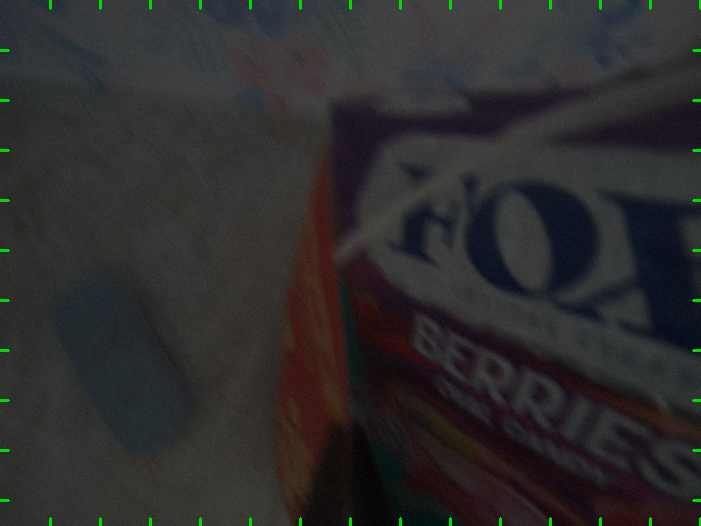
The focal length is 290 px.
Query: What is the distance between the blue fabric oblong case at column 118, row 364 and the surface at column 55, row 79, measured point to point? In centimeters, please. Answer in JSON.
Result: {"result_cm": 38.0}
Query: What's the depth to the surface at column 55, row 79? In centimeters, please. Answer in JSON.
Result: {"result_cm": 38.5}
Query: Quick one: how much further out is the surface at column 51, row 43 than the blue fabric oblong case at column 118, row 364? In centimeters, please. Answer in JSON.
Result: {"result_cm": 10.6}
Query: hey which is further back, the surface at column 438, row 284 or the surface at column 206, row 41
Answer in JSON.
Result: {"result": "surface at column 206, row 41"}
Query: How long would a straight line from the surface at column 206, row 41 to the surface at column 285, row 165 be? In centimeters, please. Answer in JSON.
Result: {"result_cm": 17.3}
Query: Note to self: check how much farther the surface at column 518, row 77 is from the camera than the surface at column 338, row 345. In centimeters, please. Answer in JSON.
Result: {"result_cm": 46.9}
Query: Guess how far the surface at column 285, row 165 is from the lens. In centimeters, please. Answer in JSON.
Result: {"result_cm": 42.3}
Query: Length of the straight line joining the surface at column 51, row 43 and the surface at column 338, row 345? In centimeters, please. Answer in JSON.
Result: {"result_cm": 51.7}
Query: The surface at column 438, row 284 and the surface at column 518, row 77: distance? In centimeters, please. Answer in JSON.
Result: {"result_cm": 65.0}
